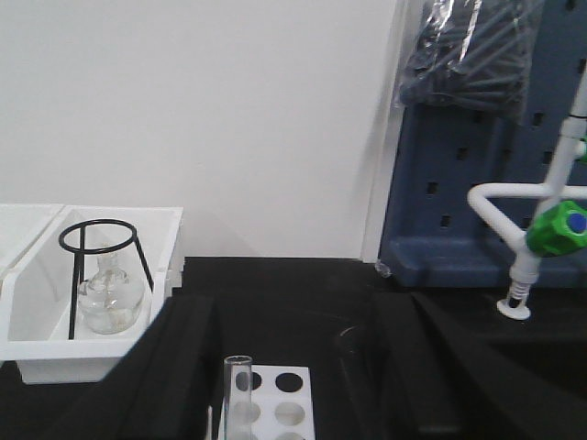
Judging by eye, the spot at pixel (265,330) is 58.5 cm from the camera.
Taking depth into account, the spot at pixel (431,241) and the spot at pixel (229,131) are 36.3 cm apart.
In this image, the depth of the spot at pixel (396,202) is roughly 71.3 cm.
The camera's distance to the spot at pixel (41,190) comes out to 67.7 cm.
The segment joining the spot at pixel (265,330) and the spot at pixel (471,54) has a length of 43.3 cm.
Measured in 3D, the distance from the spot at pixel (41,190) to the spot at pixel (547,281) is 76.7 cm.
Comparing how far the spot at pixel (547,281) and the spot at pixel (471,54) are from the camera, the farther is the spot at pixel (547,281).
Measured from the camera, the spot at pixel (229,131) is 66.9 cm away.
